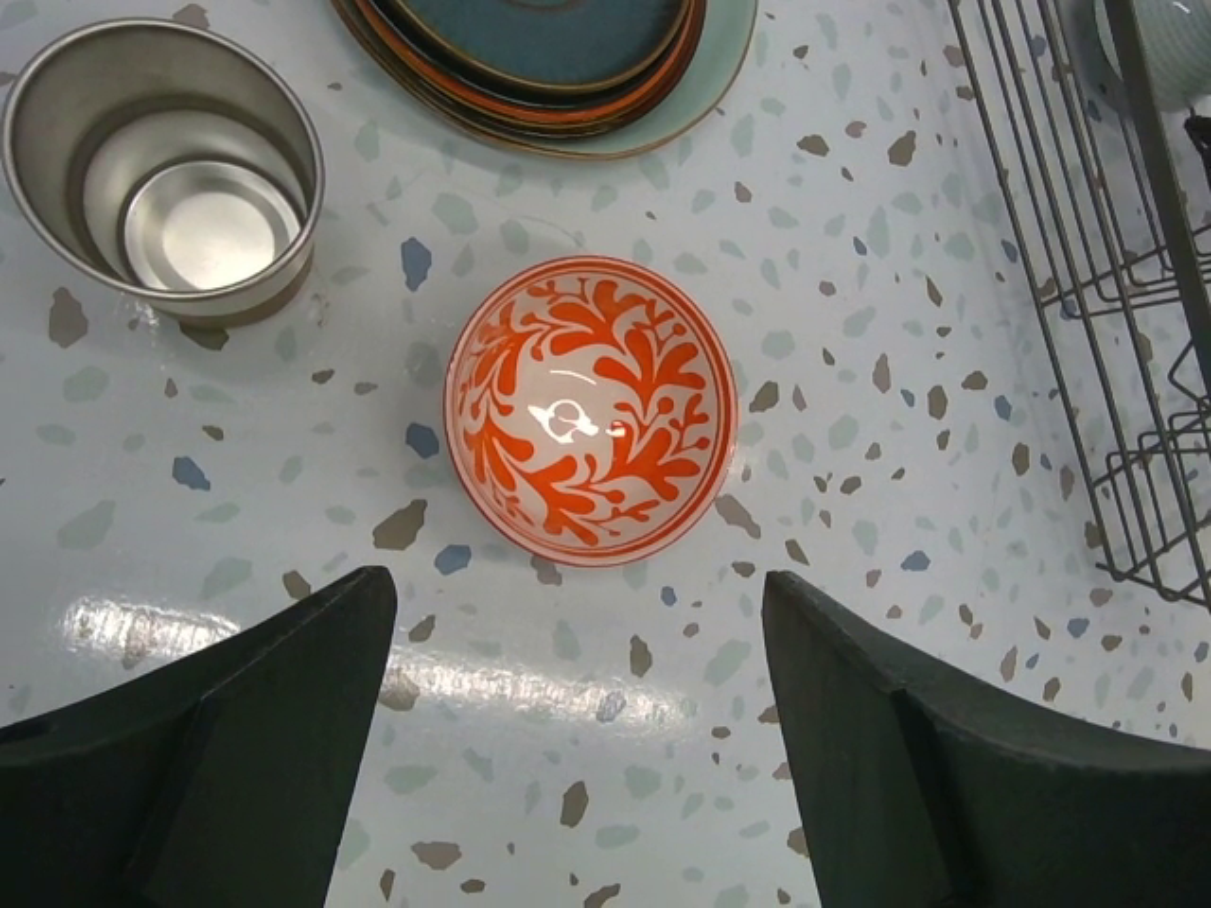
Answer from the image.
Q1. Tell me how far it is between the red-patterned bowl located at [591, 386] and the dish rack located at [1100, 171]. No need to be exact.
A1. 367 mm

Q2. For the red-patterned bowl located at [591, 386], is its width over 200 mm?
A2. No

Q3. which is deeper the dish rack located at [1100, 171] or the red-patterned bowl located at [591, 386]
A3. The dish rack

